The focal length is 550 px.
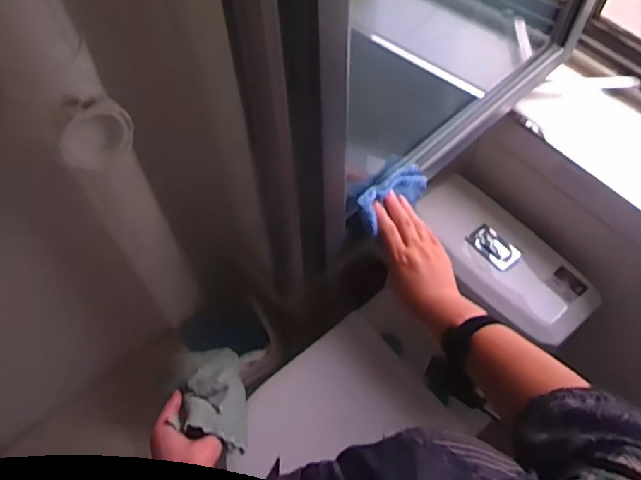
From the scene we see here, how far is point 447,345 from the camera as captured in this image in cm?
60.4

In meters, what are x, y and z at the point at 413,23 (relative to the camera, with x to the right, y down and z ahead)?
(0.179, -0.418, 1.058)

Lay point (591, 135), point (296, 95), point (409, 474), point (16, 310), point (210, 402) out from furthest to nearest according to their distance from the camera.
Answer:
point (16, 310)
point (591, 135)
point (210, 402)
point (296, 95)
point (409, 474)

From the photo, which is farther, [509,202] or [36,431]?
[36,431]

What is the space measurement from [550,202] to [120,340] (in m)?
1.230

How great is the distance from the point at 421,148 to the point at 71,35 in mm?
484

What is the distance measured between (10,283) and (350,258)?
89.2 centimetres

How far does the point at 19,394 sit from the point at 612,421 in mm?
1540

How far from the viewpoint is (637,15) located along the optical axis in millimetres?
1027

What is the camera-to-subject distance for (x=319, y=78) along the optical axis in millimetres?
413

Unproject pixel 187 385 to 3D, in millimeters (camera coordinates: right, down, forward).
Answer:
(-164, 178, 674)

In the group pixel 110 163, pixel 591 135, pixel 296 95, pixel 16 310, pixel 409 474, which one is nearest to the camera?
pixel 409 474

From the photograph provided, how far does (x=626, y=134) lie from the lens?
2.947ft

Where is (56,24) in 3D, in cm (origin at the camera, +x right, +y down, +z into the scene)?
(-33.4, -27.3, 69.3)

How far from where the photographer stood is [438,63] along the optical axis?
1.068 m

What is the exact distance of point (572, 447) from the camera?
378 millimetres

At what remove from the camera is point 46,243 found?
145.4cm

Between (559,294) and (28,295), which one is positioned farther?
(28,295)

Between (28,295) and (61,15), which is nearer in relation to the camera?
(61,15)

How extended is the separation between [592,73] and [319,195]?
63.2 centimetres

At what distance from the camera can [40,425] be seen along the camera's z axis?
152.6 cm

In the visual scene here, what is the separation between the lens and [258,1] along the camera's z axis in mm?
387

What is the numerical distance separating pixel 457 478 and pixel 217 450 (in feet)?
1.183
